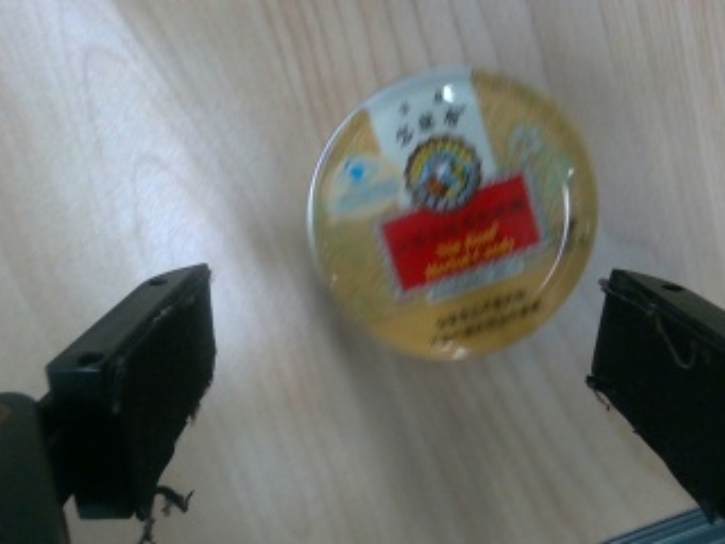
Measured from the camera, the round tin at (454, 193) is 12 centimetres away.
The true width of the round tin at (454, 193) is 7 centimetres.
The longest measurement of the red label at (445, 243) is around 4 centimetres.
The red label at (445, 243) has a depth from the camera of 12 centimetres.
